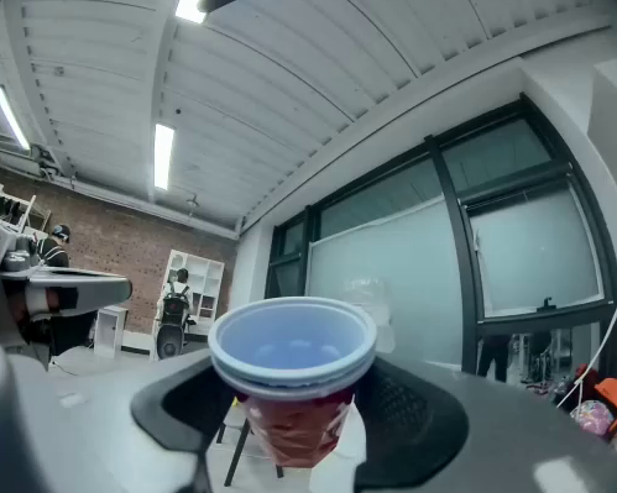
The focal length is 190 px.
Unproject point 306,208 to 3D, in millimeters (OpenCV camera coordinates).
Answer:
(-32, -536, 2583)

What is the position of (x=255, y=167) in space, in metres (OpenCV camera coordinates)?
(-0.675, -1.036, 2.280)

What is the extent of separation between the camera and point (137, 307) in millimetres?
2331

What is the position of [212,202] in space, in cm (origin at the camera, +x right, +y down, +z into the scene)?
(-169.8, -81.6, 304.0)

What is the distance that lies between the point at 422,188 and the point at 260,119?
164.5cm

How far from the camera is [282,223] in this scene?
3107mm

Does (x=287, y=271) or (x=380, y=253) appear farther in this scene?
(x=287, y=271)

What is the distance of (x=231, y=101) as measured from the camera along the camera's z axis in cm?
144.5

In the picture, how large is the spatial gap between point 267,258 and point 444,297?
248.4 cm

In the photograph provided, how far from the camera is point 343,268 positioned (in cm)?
185.9

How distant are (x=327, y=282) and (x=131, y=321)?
3.273 meters

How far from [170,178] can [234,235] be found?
5.022ft

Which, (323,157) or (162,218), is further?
(162,218)

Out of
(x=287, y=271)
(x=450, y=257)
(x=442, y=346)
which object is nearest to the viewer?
(x=442, y=346)

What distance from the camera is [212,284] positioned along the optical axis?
10.058 ft

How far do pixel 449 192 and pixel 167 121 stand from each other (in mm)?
2708

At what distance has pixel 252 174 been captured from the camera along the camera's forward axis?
2413 millimetres

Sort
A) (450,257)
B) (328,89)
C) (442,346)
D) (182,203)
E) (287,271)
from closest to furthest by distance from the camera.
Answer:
(442,346) < (450,257) < (328,89) < (287,271) < (182,203)

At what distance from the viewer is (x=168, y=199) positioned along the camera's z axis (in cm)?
292.6

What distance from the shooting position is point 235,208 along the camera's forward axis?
10.627ft

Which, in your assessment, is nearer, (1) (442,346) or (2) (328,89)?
(1) (442,346)

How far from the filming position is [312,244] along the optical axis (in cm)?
235.1

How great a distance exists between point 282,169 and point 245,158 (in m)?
0.487
